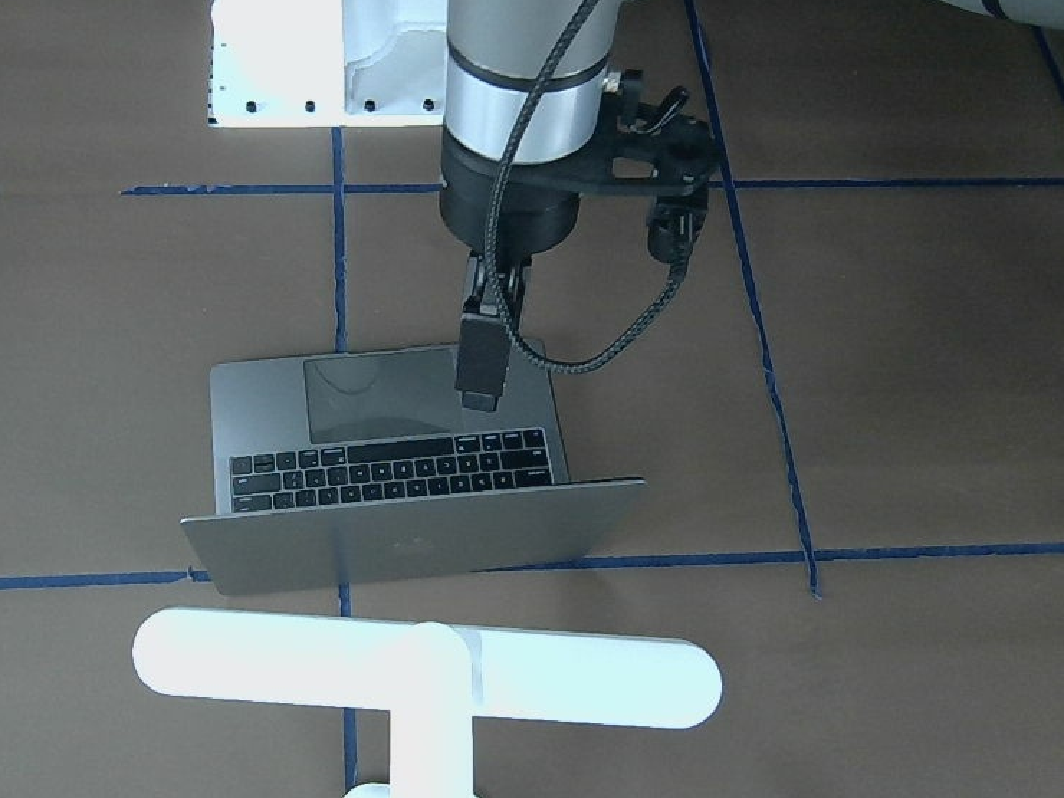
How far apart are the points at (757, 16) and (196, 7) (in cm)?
62.7
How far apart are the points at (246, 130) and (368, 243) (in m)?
0.184
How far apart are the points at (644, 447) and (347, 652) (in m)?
0.500
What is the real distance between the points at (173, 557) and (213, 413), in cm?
13.4
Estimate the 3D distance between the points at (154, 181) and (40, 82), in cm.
18.0
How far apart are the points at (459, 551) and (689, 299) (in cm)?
34.7
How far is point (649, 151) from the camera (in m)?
0.485
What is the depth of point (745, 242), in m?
0.996
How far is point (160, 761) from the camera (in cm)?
76.8
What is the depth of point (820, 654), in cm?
82.2
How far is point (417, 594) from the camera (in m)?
0.832
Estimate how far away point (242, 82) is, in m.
1.031
